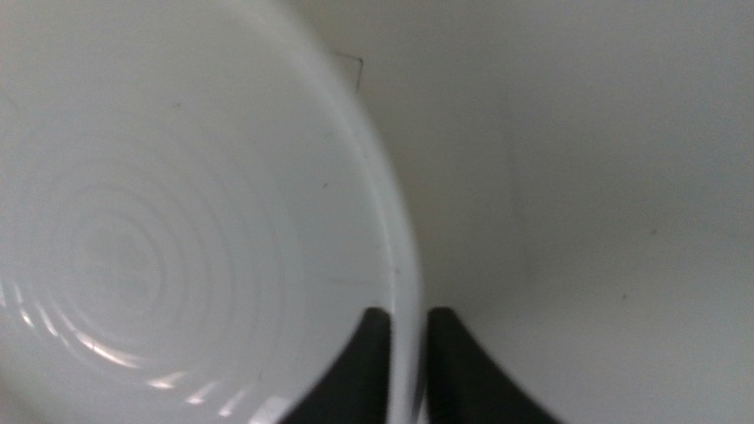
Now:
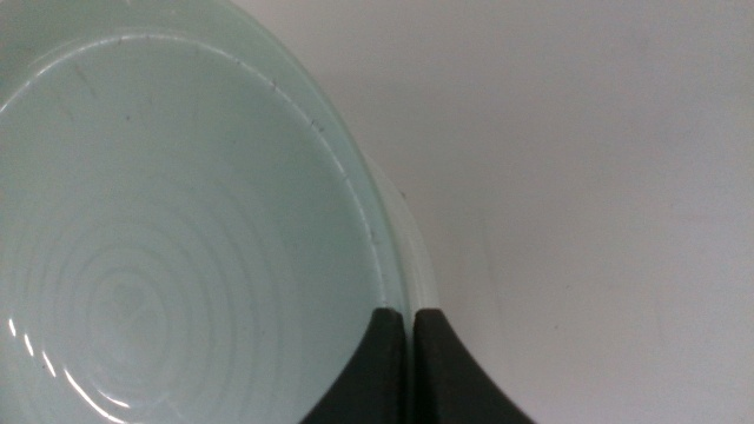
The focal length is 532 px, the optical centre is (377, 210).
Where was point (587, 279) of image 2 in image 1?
[681, 213]
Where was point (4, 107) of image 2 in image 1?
out of view
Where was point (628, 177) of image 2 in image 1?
out of view
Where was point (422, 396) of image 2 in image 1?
on the gripper
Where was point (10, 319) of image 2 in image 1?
out of view
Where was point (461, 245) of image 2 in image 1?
[457, 150]
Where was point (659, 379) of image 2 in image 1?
out of view
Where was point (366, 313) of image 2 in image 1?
moved
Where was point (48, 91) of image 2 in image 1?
out of view
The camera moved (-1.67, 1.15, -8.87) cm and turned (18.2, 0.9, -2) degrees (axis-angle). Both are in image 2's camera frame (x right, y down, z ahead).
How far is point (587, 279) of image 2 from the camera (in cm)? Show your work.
Same point in image 1: (681, 213)
Lens distortion: small
Corrected for the turn = (681, 213) rotated by (-18.2, -0.9, 2) degrees = (684, 399)
Shift in y = 399 - 279 = 120 px
Pixels from centre = 399 - 210 = 189 px
Depth = (focal length * move down - pixels from centre * move ahead) / shift = (532 * 1.15 - 189 * (-8.87)) / 120 = (611.8 - (-1676.43)) / 120 = 2288.23 / 120 = 19.1 cm
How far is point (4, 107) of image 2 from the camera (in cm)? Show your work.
Same point in image 1: out of view, so can't triangulate
Depth ~ 15.6 cm
